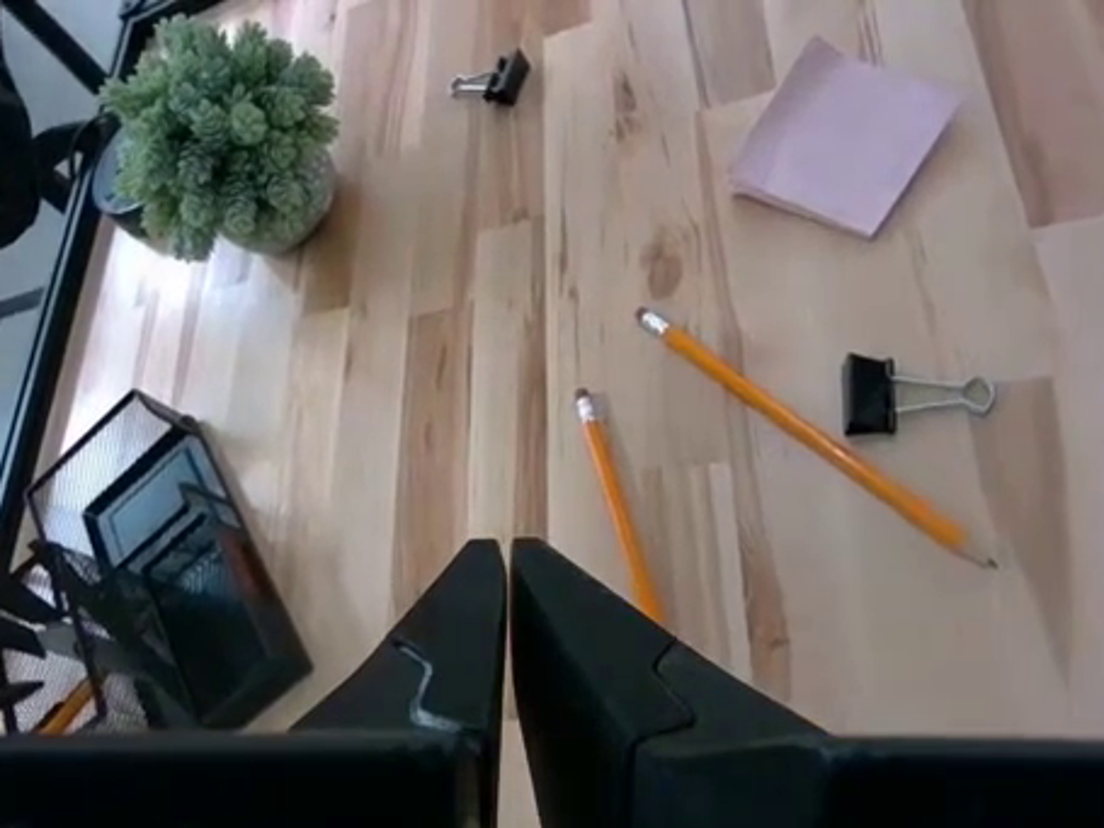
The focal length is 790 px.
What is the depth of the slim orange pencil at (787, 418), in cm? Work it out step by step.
Physical size ~ 18.8 cm
Endpoints: (639, 312), (995, 566)
Size in the image = sqrt((995 - 639)**2 + (566 - 312)**2) = 437 px
Depth = focal length * physical size / size in the image = 790 * 18.8 / 437 = 34.0 cm
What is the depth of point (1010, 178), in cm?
34.5
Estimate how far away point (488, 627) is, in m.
0.077
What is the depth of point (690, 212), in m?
0.414
